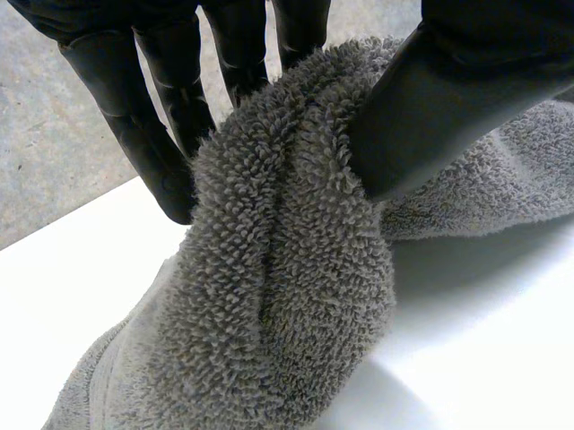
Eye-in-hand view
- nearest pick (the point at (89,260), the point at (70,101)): the point at (89,260)
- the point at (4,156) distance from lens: 53.9 centimetres
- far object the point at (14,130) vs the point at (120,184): the point at (120,184)
